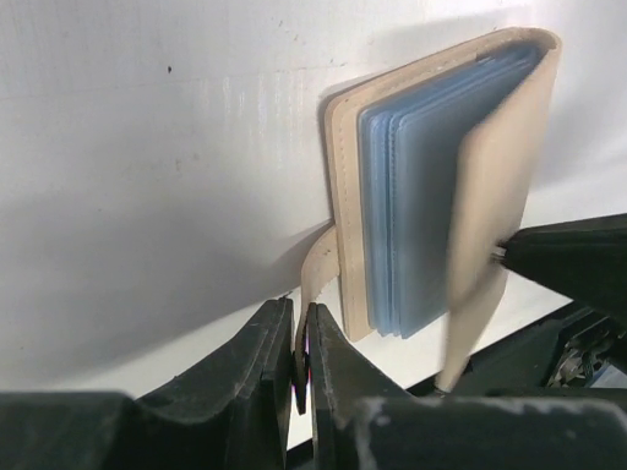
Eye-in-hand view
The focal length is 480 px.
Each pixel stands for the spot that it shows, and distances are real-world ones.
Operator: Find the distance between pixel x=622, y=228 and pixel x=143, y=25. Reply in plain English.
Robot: Somewhere around 5.5 inches.
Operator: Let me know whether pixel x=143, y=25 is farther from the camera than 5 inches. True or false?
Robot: False.
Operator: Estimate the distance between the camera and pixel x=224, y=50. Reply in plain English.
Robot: I'd estimate 4.4 inches.
